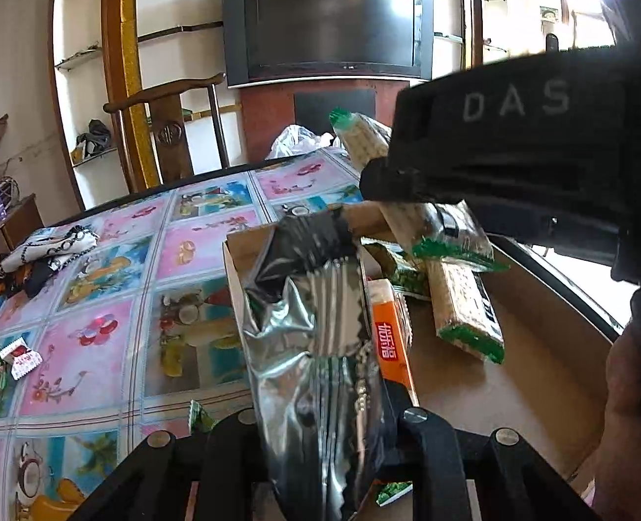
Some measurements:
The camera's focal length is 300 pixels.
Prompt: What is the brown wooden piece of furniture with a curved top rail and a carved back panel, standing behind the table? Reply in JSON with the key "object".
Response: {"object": "chair"}

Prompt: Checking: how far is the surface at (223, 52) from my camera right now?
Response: ~47.8 inches

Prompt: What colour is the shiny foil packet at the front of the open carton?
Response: Silver

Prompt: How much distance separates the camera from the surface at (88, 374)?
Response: ~7.3 inches

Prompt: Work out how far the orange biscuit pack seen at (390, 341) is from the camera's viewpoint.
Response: ~5.5 inches

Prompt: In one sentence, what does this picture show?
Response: A black gripper is over an open cardboard box of packaged snacks on a table with a colourful patterned cloth, with a chair and a television in the background.

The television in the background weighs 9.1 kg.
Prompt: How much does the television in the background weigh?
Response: The television weighs 9.1 kg.

